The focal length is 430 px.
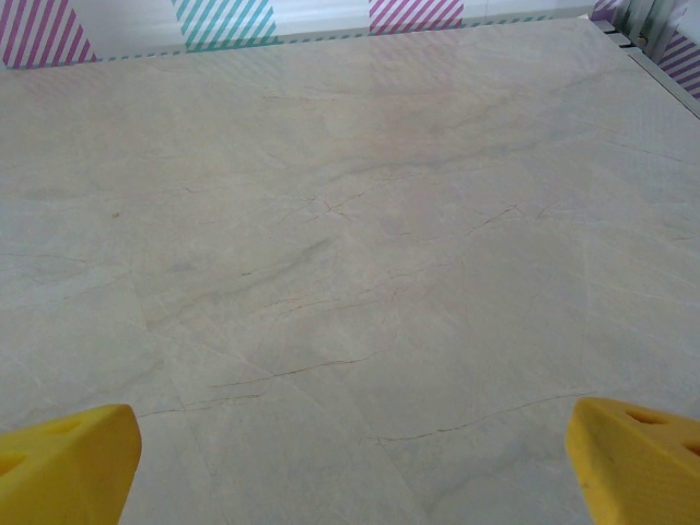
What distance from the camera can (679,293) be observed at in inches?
7.48

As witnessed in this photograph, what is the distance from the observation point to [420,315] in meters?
0.19

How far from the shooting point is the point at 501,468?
14.8 cm

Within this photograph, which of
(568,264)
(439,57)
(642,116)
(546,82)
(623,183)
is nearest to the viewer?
(568,264)

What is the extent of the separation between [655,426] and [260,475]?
0.12 m

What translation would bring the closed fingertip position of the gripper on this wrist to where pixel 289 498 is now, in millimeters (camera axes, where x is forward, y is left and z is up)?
(53, 20, -45)

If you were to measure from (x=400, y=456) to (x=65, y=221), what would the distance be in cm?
22.2

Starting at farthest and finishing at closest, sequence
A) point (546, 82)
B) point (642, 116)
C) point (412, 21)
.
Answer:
1. point (412, 21)
2. point (546, 82)
3. point (642, 116)

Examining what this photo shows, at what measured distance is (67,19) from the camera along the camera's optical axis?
1.254 feet

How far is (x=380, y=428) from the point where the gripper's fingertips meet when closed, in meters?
0.07

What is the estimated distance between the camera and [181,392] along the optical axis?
173 millimetres

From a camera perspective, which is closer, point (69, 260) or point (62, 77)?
point (69, 260)

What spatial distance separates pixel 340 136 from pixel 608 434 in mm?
240

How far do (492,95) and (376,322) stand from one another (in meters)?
0.21

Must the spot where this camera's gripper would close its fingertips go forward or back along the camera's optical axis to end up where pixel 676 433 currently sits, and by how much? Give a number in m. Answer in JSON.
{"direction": "back", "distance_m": 0.020}

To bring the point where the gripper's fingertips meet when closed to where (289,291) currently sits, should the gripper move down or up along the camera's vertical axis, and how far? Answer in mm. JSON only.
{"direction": "up", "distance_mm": 22}

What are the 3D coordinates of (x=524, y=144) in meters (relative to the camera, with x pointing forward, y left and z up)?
(0.266, -0.112, 0.074)

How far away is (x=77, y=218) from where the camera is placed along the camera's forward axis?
24.6 centimetres

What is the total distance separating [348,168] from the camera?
260 mm

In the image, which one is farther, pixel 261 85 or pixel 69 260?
pixel 261 85

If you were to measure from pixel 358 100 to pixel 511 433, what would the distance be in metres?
0.24

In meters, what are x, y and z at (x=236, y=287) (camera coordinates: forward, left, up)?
(0.206, 0.052, -0.011)

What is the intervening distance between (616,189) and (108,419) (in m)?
0.26

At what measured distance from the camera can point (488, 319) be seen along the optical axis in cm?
18.7

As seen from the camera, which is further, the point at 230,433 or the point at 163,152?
the point at 163,152

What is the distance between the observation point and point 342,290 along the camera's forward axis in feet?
0.66

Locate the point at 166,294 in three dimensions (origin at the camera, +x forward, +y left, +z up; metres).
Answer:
(0.205, 0.085, -0.015)
